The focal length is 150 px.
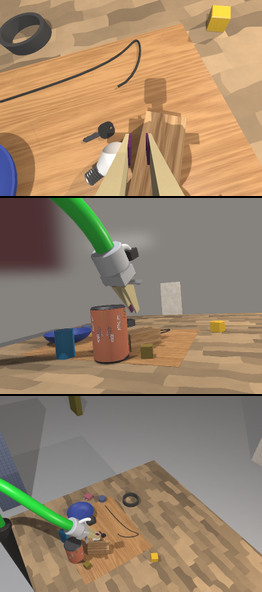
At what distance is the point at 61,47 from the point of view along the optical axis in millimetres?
305

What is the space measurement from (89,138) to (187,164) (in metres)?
0.136

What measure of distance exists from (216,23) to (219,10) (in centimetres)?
1.9

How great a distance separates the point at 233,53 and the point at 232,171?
0.185m

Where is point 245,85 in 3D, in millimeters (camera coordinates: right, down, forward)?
(174, -19, 215)

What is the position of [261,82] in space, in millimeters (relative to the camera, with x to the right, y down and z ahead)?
(199, -23, 213)

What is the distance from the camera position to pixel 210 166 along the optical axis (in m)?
0.180

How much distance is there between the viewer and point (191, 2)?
0.998 ft

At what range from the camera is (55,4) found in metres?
0.367

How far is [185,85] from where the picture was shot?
23.0 centimetres

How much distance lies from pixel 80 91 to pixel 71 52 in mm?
93

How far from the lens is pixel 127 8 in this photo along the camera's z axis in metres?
0.325

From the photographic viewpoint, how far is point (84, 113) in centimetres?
23.7

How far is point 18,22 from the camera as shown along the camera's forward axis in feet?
1.087

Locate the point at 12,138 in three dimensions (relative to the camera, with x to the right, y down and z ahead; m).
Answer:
(-0.177, 0.061, 0.240)

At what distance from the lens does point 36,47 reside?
0.305 metres
